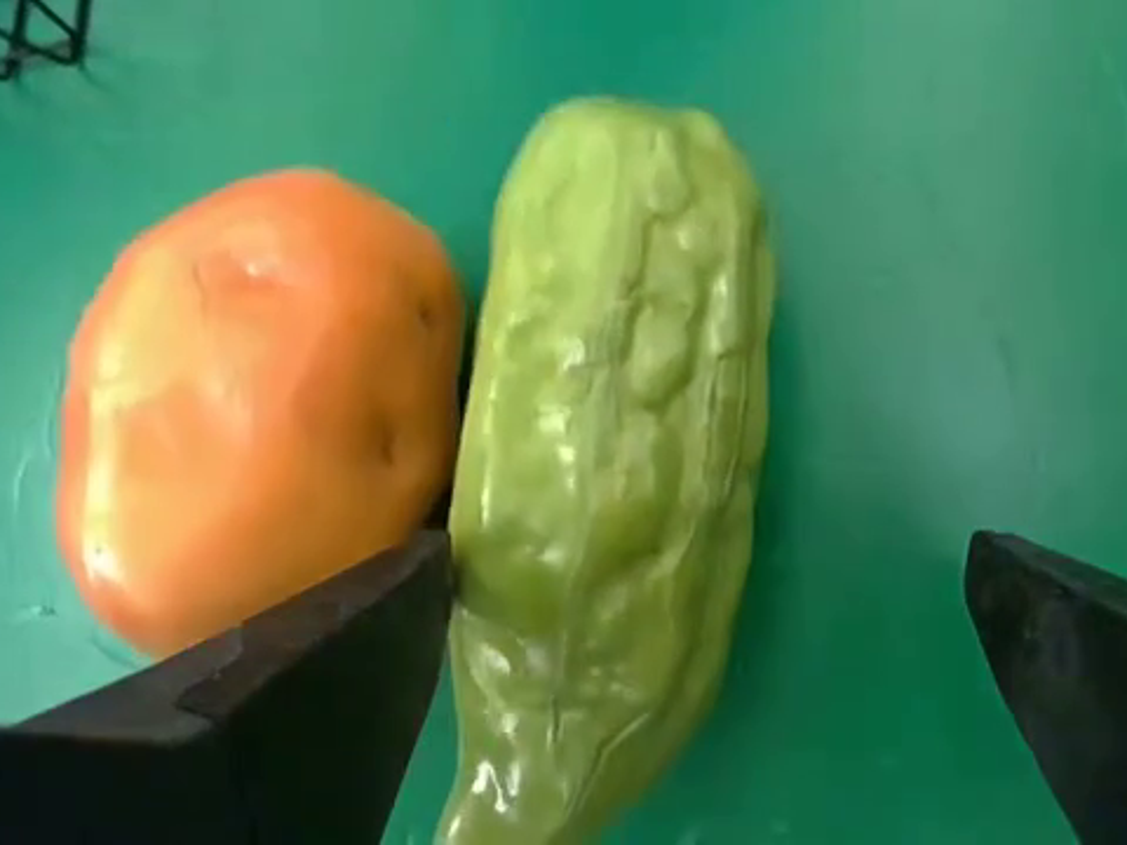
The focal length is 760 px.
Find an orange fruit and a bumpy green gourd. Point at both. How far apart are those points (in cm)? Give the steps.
Orange fruit: pixel (252, 435), depth ≈ 11.0 cm
Bumpy green gourd: pixel (604, 447), depth ≈ 10.6 cm
Offset across the image ≈ 5.2 cm
Depth offset = 11.0 - 10.6 = 0.4 cm
Distance = sqrt(offset across the image^2 + depth offset^2) = sqrt(5.2^2 + 0.4^2) = 5.2 cm
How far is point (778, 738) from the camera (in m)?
0.135
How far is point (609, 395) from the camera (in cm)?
10.7
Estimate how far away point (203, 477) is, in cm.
10.8
